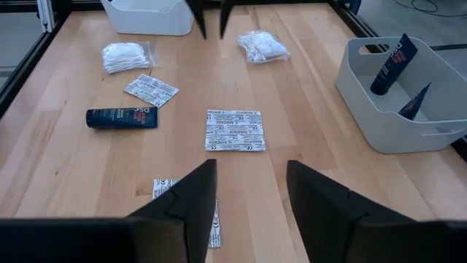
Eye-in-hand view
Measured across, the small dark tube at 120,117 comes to 1.2 inches.
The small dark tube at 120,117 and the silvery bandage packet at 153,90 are 3.5 inches apart.
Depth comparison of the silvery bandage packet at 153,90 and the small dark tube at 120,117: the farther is the silvery bandage packet.
